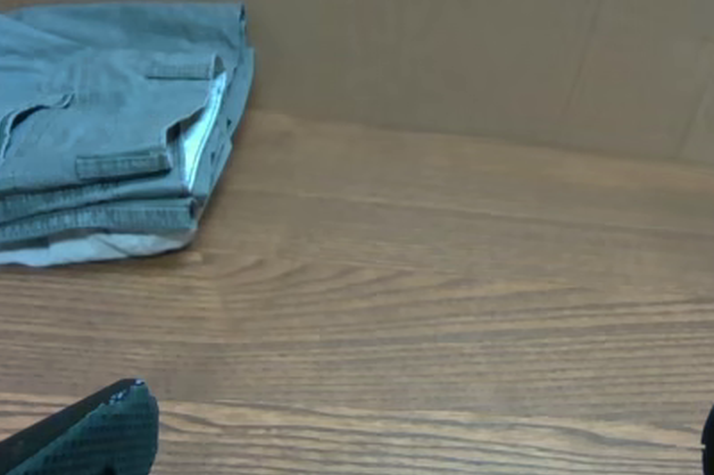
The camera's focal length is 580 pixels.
1. Where is the grey fabric @ (31, 102) left-right relative to the gripper fingers, and how far, in inches? Answer in JSON. Count right as positive.
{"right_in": -10.5}
2. How far ahead of your fingertips is the grey fabric @ (31, 102), counting only the way the gripper faces, in inches? Answer in JSON.
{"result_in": 11.7}
